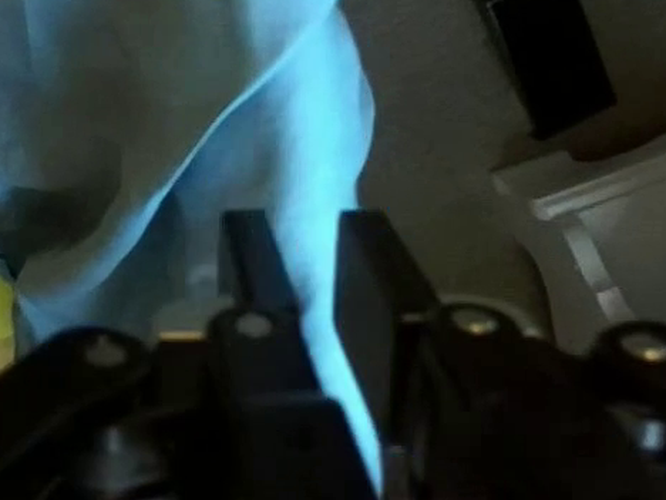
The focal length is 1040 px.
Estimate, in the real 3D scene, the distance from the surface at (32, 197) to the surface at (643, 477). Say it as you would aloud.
Eleven inches.
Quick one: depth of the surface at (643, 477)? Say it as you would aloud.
Four inches.
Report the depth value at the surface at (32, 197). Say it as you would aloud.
Fourteen inches.
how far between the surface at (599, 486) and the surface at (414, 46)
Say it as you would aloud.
Thirty-five inches.
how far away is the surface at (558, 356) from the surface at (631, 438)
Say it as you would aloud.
One inch.
